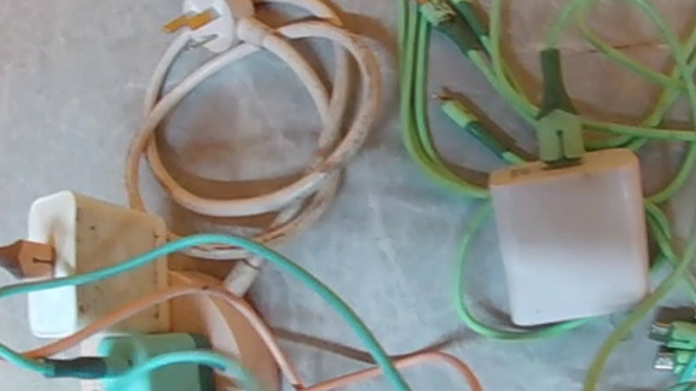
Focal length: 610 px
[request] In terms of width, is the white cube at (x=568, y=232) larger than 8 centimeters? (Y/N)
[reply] N
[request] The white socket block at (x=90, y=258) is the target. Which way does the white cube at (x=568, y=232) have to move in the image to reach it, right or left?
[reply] Left
